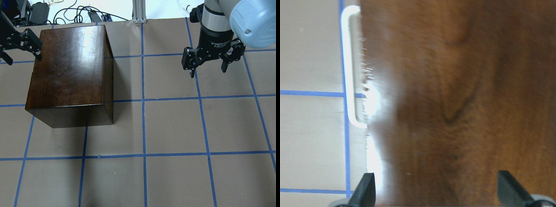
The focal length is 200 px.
How far is it, along the gripper's heading, from the fingertips to the white handle at [351, 64]?
Answer: Looking down the gripper's axis, the fingertips are behind the white handle at [351, 64] by 0.287 m.
lateral/vertical alignment correction for the white handle at [351, 64]
Answer: The lateral and vertical move bringing the gripper in line with the white handle at [351, 64] is 0.162 m left and 0.111 m up.
